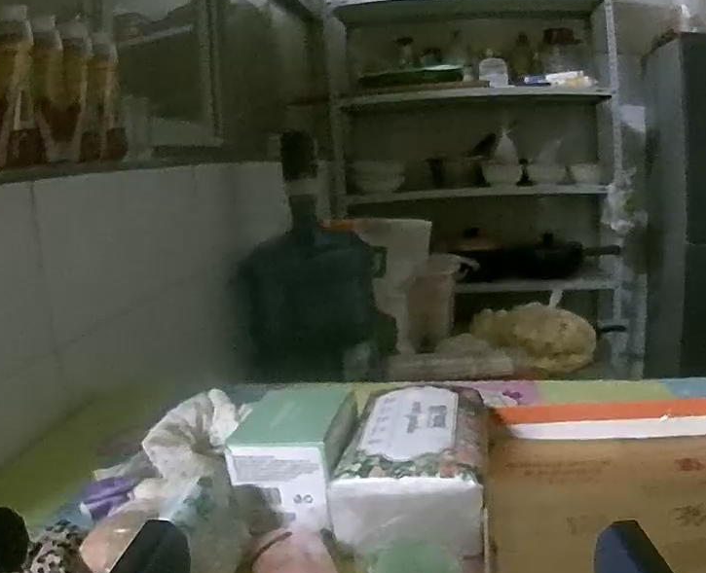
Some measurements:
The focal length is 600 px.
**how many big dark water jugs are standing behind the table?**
there is one big dark jug.

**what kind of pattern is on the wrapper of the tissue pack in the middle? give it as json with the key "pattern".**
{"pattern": "floral"}

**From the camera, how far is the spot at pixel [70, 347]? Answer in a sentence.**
Relative to the camera, the spot at pixel [70, 347] sits at a depth of 629 mm.

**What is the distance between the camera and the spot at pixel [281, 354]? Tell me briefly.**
The spot at pixel [281, 354] sits 1194 mm from the camera.

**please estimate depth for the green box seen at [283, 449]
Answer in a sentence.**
The camera depth at the green box seen at [283, 449] is 334 mm.

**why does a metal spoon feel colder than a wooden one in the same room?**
metal conducts heat away from your hand faster than wood does.

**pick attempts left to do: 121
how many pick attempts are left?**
121 pick attempts

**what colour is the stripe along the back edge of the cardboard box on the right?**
orange

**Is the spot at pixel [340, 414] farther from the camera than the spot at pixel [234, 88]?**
no

